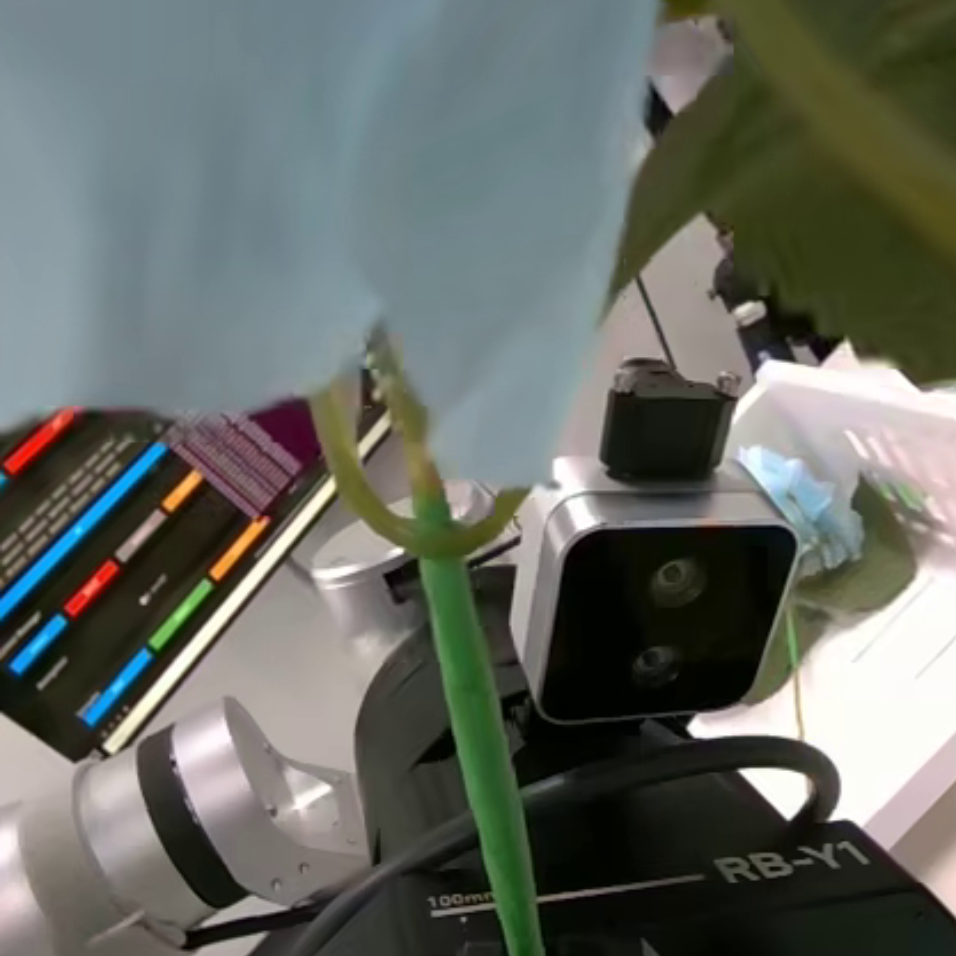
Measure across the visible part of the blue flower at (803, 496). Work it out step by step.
Actual span: about 8.9 cm
Edges: (781, 454), (841, 568)
Apparent span = sqrt((841 - 781)^2 + (568 - 454)^2) = 129 px
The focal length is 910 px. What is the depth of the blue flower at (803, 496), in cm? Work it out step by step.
Distance = focal length * actual span / apparent span = 910 * 8.9 / 129 = 62.8 cm
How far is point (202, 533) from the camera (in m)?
1.735
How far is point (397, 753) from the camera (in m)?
0.207
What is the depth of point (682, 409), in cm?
14.8
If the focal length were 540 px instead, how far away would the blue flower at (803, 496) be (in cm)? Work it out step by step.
Distance = focal length * actual span / apparent span = 540 * 8.9 / 129 = 37.3 cm
